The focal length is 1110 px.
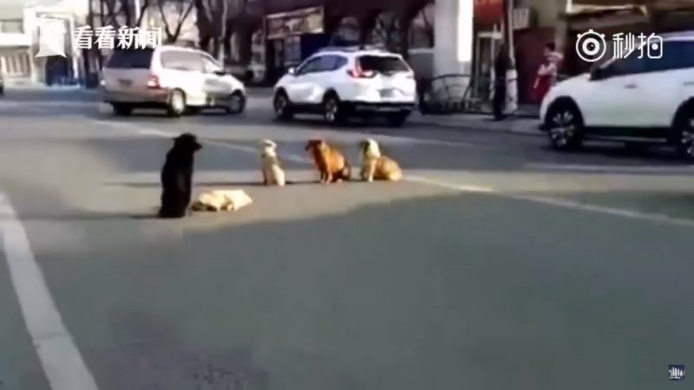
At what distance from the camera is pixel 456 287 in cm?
764

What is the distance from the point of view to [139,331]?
667 centimetres

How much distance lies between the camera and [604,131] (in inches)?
711

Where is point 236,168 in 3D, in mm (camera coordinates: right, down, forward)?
(-1550, -371, 15578)

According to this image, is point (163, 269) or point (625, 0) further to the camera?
point (625, 0)

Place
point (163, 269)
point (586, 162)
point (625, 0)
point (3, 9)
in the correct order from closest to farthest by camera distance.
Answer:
point (163, 269), point (586, 162), point (625, 0), point (3, 9)

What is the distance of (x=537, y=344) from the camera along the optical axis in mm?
6199

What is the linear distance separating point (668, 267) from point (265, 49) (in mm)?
47861

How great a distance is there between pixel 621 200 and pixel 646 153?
6315mm

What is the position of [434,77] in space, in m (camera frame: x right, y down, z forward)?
(2.39, -3.23, 30.50)

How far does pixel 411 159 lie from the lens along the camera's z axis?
54.5 ft

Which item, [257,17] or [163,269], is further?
[257,17]

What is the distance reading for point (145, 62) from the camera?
28.8m

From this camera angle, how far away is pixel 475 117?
27.3 meters

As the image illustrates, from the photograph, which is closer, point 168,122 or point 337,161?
point 337,161

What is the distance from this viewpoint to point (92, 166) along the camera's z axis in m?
16.1

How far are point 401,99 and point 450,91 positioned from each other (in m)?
5.63

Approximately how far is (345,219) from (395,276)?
2757 millimetres

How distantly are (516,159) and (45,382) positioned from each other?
39.1ft

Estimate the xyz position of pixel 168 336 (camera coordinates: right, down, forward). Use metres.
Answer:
(-1.05, 0.83, 6.53)

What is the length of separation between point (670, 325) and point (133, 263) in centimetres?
419

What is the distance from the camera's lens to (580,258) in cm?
859

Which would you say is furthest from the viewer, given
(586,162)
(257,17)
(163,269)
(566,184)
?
(257,17)
